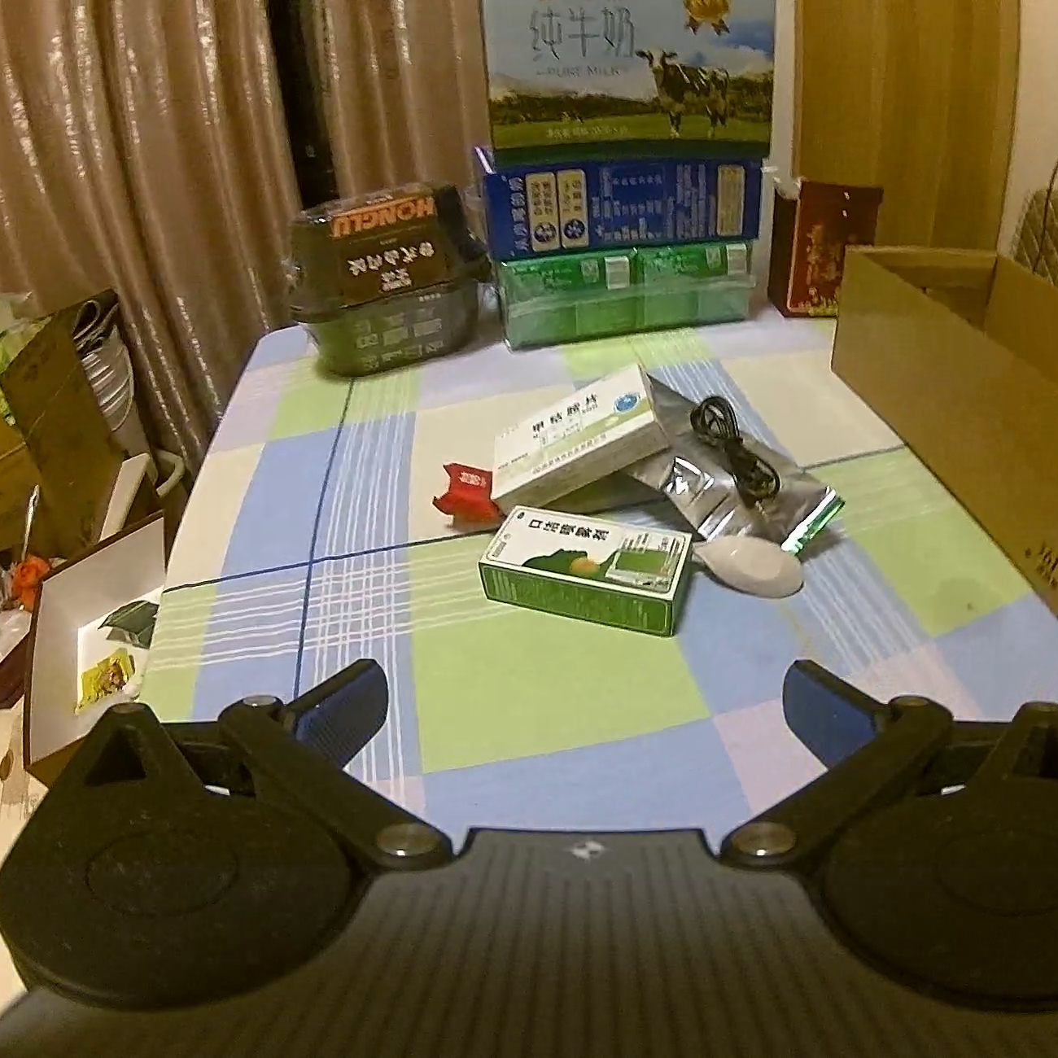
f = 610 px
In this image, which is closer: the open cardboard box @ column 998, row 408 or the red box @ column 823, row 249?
the open cardboard box
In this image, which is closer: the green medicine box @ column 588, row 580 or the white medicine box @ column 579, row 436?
the green medicine box
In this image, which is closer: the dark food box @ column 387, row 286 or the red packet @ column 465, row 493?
the red packet
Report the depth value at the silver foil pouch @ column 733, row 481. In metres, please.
around 0.370 metres
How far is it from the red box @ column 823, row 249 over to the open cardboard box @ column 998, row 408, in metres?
around 0.325 metres
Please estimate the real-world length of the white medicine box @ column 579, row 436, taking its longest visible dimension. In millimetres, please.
around 123 millimetres
